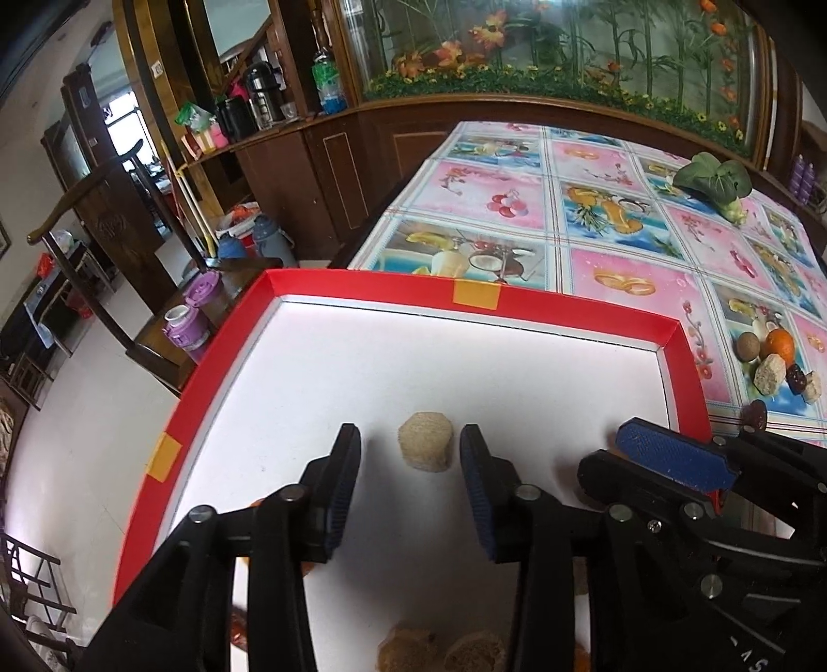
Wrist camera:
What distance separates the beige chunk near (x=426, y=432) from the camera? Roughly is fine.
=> 127 millimetres
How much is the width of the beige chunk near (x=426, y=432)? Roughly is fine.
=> 21 millimetres
